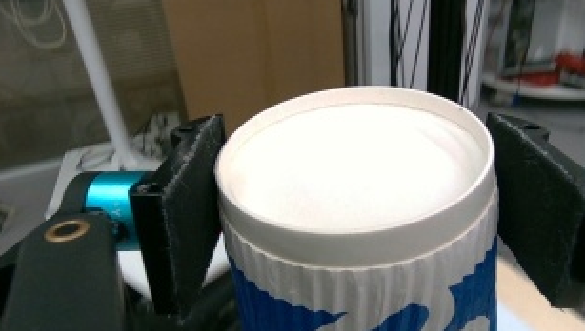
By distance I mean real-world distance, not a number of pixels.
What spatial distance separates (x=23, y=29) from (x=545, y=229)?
8.109 ft

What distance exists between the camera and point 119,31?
6.745 ft

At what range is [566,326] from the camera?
42.7cm

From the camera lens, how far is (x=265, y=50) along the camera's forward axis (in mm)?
1749

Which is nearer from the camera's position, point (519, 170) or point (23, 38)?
point (519, 170)

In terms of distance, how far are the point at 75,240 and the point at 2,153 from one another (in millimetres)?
2651

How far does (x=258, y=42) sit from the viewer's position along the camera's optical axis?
5.671 ft

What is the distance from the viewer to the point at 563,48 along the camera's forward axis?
252.4cm

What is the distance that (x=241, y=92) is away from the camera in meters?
1.798

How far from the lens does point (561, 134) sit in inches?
85.31

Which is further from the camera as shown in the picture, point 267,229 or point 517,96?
point 517,96

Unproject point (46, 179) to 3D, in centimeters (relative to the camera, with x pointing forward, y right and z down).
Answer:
(221.9, -126.0, 7.4)

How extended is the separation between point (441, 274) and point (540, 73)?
115.50 inches

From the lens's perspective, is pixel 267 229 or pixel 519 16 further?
pixel 519 16

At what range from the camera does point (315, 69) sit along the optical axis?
1836 mm

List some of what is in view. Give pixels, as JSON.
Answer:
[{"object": "top cup", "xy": [361, 225]}]

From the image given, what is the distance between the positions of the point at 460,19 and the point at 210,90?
102.2cm

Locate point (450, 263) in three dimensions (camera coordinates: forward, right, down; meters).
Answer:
(0.076, 0.030, 0.018)
